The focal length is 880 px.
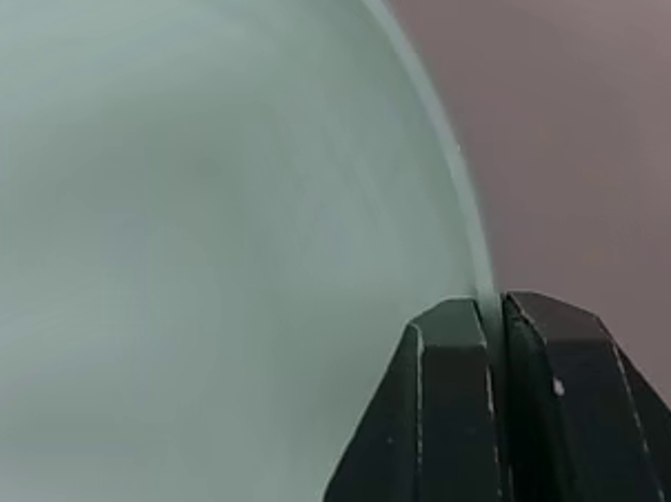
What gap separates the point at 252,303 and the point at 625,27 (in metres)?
0.10

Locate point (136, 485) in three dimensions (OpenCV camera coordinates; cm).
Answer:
(-3.0, 3.6, 13.6)

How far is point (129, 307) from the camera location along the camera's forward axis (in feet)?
0.47

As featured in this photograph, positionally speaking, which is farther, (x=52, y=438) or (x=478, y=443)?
(x=52, y=438)

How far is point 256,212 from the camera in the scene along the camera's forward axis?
0.442ft

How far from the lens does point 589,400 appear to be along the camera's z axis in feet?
0.25

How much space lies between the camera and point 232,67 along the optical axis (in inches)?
5.50

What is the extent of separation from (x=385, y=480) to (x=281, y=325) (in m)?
0.06

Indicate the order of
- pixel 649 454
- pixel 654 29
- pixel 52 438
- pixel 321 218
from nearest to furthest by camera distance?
pixel 649 454
pixel 321 218
pixel 52 438
pixel 654 29

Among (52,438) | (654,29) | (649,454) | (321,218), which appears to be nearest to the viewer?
(649,454)

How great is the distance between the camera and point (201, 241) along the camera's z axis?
140 mm

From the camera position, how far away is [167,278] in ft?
0.47

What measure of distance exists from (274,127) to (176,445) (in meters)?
0.05

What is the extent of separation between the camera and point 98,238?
15.1 centimetres

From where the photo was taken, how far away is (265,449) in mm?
126

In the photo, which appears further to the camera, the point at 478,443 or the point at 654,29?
the point at 654,29

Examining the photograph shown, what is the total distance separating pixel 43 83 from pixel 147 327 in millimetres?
52

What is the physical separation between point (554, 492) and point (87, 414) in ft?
0.30

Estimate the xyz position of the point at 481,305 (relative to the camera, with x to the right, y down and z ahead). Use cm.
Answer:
(1.6, 0.6, 9.7)

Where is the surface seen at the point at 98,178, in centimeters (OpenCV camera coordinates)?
(-4.1, -1.2, 15.4)

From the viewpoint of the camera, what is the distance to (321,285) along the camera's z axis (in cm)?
12.4
